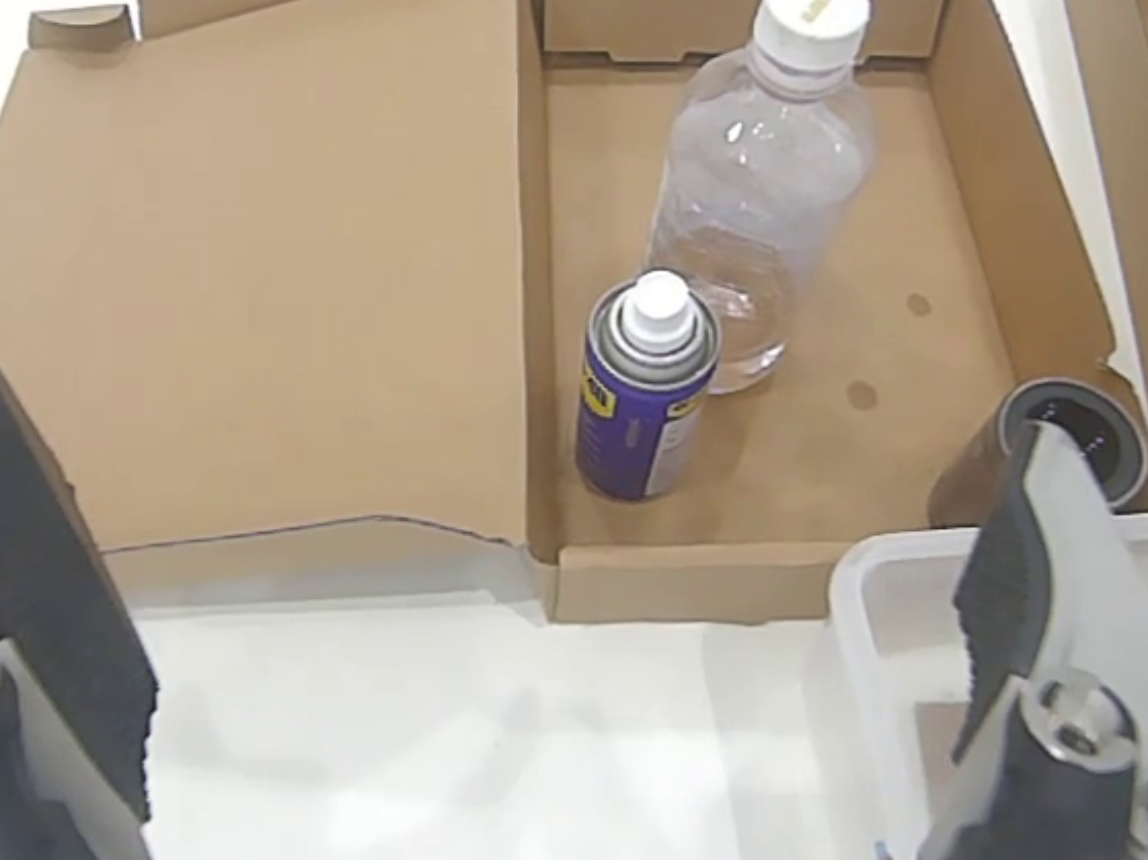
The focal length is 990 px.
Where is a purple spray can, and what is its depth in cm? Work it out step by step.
Pixel: (639, 388)
Edges: (582, 380), (705, 392)
Span in the image = √((705 - 582)² + (392 - 380)²) = 124 px
Physical span ≈ 4.1 cm
Distance = focal length · physical span / span in the image = 990 · 4.1 / 124 = 32.7 cm
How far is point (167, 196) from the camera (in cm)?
44.9
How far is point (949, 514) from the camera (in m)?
0.381
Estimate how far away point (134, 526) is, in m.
0.361
